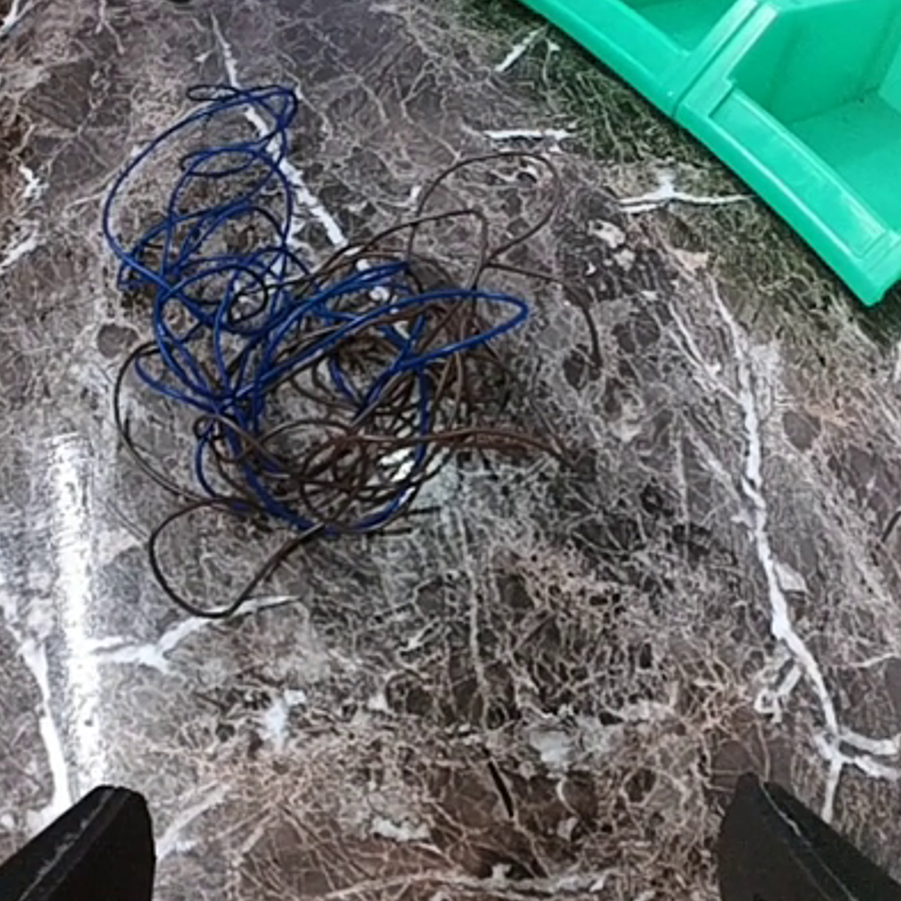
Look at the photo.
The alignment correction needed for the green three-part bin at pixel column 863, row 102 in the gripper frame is 238mm right and 98mm up.
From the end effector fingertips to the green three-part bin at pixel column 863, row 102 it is 433mm.
